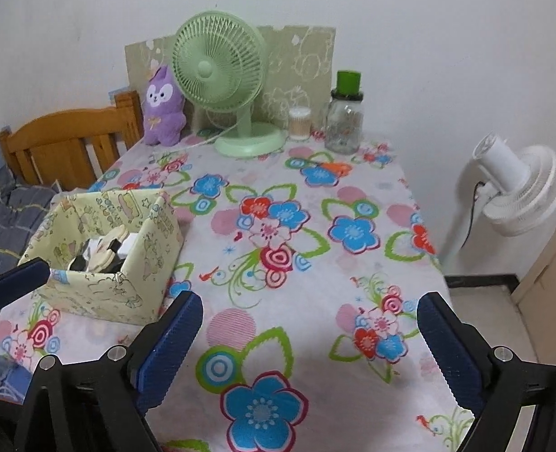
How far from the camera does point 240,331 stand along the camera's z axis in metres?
0.30

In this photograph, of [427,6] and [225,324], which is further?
[427,6]

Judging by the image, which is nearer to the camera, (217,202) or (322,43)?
(217,202)

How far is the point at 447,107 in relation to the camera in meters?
0.61

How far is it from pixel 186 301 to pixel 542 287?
1.42 metres

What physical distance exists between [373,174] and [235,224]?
11.78 inches

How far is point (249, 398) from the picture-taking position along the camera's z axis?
239mm

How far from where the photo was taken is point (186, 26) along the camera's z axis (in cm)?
41.1

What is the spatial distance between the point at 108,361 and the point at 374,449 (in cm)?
24.8

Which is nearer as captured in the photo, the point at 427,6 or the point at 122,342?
the point at 122,342

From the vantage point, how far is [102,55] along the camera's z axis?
61.2 cm

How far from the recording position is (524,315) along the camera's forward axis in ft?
2.97

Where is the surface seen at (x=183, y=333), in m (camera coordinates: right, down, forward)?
(-0.036, 0.040, 0.095)

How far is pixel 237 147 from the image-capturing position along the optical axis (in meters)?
0.61

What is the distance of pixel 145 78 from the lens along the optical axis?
665 millimetres

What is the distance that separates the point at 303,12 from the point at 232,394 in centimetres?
73.3

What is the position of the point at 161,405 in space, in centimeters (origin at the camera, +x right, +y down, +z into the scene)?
(-12.6, 18.5, 22.9)

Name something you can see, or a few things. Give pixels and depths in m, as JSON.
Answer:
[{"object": "box", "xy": [148, 251], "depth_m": 0.293}]
